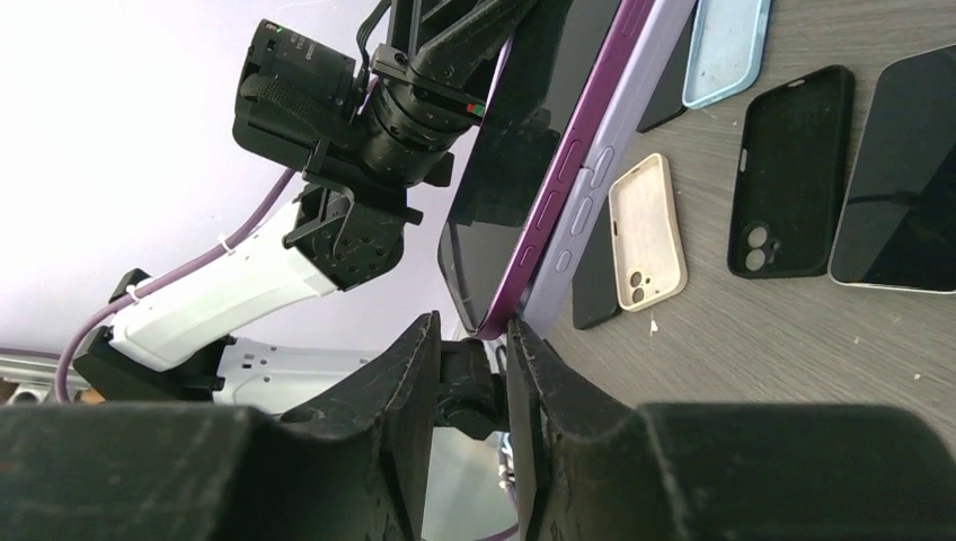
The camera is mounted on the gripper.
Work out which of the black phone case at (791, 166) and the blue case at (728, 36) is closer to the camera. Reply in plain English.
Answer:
In the comparison between the black phone case at (791, 166) and the blue case at (728, 36), the closer to the camera is the black phone case.
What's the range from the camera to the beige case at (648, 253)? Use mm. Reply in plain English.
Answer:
The distance between the lens and the beige case at (648, 253) is 464 millimeters.
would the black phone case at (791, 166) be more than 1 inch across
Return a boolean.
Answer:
true
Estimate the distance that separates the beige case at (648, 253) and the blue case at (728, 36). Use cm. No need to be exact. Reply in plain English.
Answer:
The distance from the beige case at (648, 253) to the blue case at (728, 36) is 21 centimeters.
